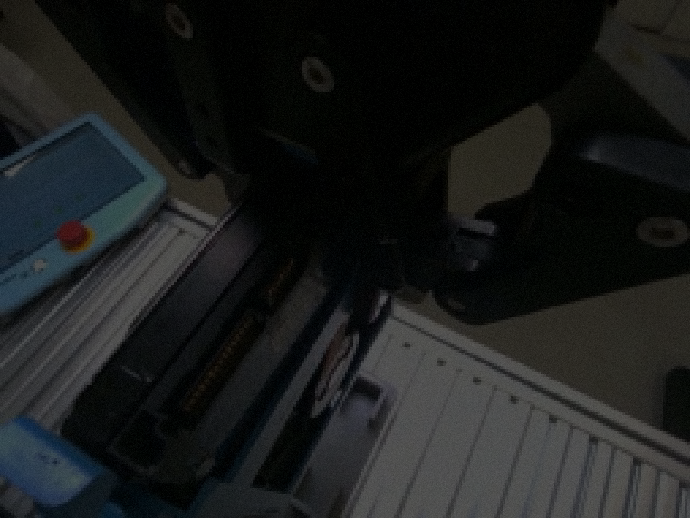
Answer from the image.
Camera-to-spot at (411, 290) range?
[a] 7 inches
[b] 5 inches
b

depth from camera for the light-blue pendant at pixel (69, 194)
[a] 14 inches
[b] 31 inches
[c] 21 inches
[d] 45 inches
c

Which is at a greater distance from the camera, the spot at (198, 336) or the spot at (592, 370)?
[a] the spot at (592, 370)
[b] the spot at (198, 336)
a

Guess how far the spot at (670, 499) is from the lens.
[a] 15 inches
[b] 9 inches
a

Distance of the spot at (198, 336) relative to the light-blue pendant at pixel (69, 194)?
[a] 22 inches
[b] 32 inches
a

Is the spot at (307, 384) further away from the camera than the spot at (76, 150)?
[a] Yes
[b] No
b

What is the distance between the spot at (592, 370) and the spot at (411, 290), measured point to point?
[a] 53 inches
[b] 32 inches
a

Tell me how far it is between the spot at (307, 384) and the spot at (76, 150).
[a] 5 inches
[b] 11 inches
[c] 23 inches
c

